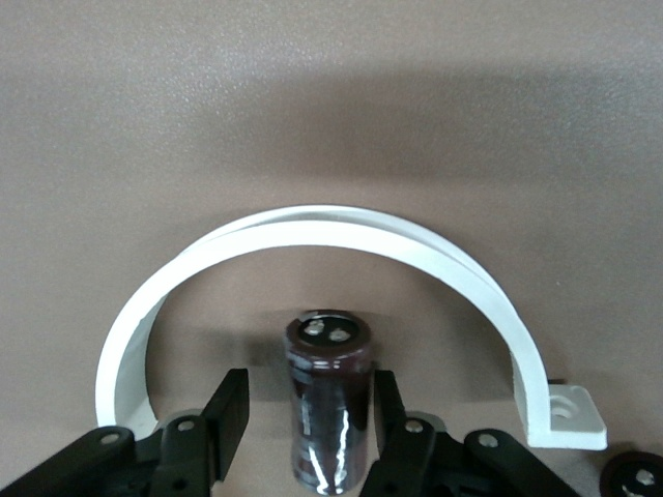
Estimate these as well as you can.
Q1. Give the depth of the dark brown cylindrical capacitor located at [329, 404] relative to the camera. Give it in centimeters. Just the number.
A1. 13.5

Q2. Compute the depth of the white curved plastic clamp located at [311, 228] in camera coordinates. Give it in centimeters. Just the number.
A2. 11.8

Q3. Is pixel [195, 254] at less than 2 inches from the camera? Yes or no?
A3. no

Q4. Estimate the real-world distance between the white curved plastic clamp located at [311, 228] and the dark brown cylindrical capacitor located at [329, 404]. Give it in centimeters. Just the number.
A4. 6.1

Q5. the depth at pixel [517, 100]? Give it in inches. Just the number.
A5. 4.8

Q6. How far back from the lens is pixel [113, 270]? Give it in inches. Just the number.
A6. 5.9

